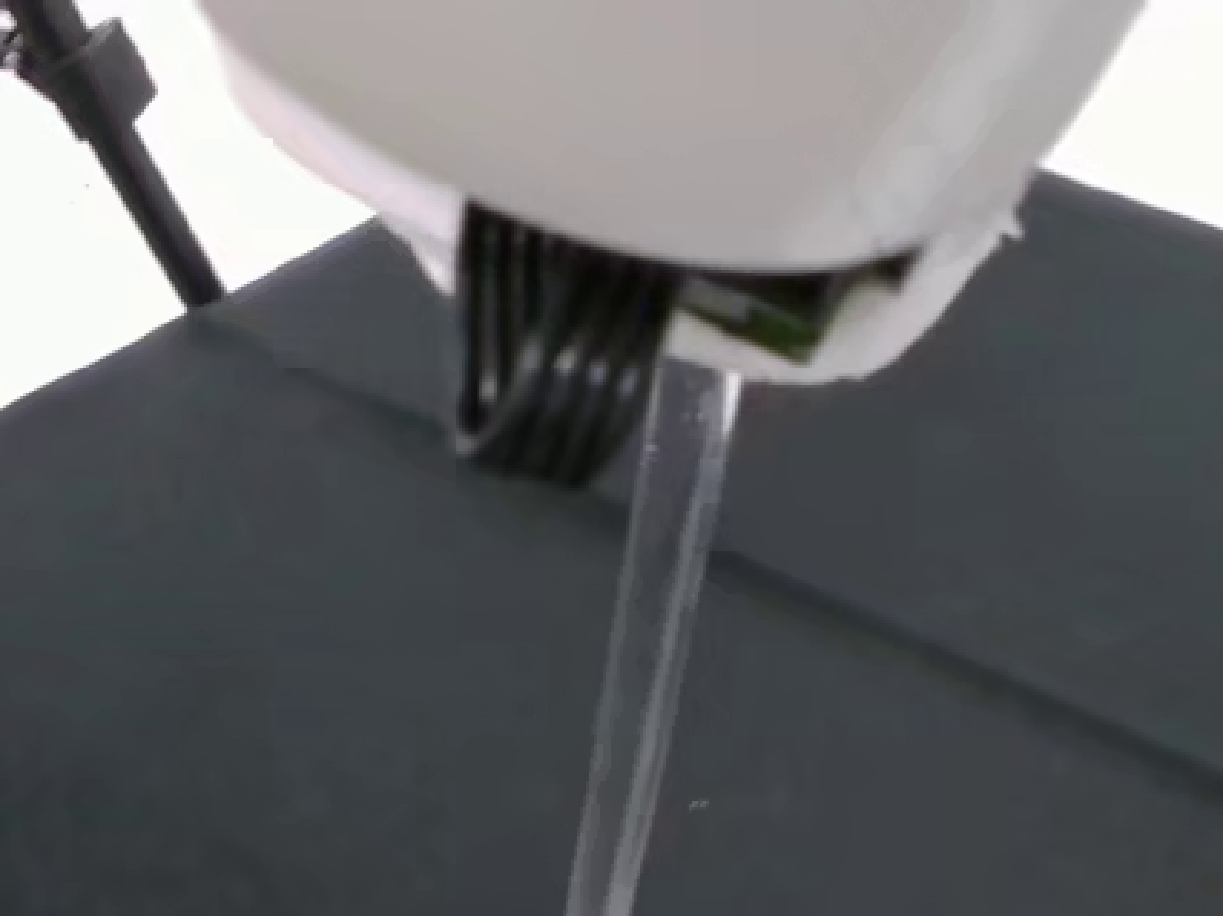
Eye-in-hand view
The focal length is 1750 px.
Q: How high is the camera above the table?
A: 36 centimetres
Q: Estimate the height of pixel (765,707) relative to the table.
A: 0 centimetres
